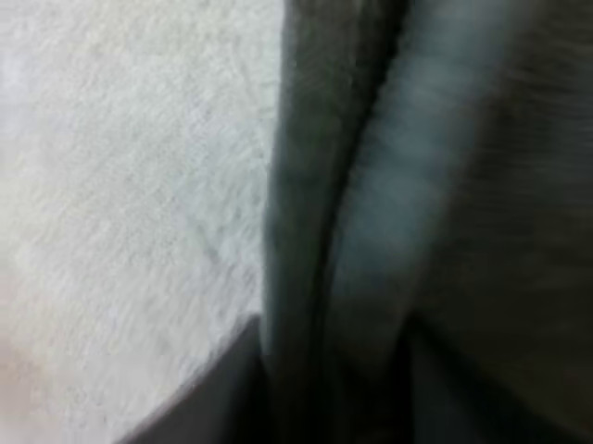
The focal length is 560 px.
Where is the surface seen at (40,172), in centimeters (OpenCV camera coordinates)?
(-13.4, -3.0, 29.0)

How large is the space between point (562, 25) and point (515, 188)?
0.036 metres

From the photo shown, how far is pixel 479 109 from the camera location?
4.92 inches

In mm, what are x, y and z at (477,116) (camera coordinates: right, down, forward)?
(39, -25, 125)

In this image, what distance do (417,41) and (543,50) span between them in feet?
0.089

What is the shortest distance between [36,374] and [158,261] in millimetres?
135

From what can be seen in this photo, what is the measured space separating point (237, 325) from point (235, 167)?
61 millimetres

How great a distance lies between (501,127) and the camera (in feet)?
0.409

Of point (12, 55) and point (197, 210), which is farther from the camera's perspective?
point (12, 55)

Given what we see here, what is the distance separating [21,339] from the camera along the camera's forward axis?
326 mm

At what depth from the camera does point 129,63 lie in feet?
0.781

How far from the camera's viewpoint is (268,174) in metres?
0.202

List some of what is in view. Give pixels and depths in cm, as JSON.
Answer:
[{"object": "towel", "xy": [446, 232], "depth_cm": 13.2}]

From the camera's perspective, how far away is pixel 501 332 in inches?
5.18

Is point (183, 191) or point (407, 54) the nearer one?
point (407, 54)

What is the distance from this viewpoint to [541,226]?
12.5 cm

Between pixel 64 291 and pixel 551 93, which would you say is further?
pixel 64 291

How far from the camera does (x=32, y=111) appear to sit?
0.286 metres
